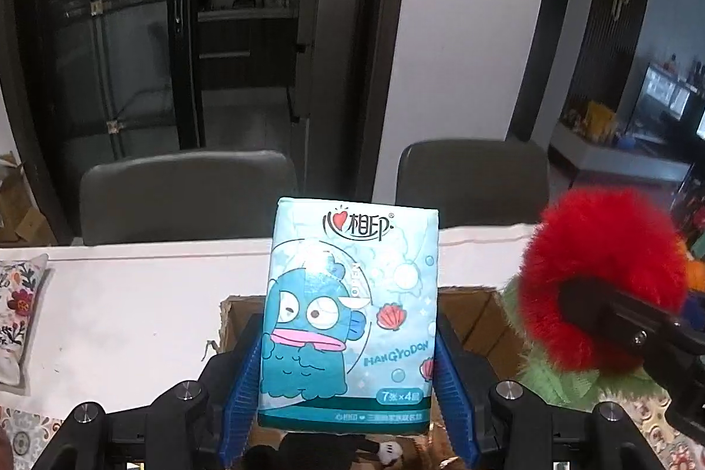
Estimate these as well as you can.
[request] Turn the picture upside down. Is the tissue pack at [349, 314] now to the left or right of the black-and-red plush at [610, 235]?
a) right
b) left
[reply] a) right
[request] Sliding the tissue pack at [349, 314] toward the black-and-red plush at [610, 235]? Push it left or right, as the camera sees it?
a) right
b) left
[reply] a) right
